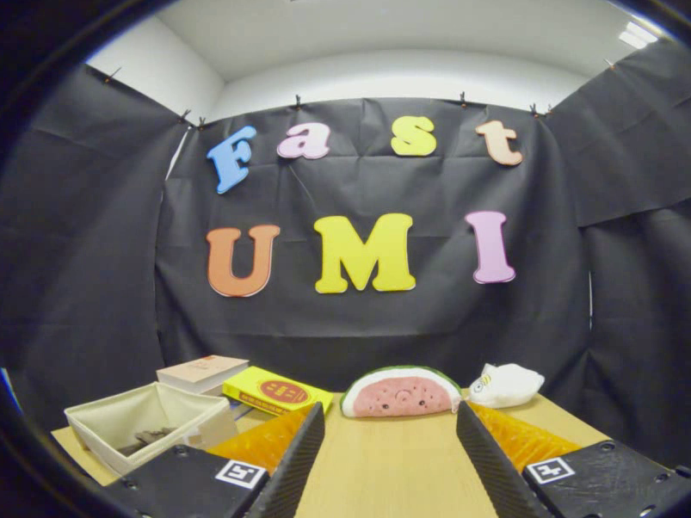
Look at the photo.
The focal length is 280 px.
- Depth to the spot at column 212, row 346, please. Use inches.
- 39.2 inches.
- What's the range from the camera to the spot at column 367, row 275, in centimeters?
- 97.8 centimeters.
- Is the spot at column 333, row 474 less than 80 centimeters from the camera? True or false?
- True.
